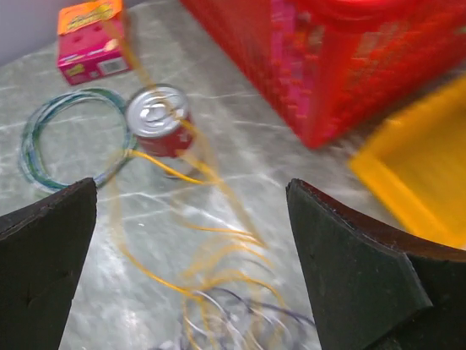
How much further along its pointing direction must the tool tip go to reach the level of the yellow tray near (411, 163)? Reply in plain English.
Around 14 centimetres to go.
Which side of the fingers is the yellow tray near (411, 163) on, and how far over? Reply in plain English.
Best guess: 24 centimetres right.
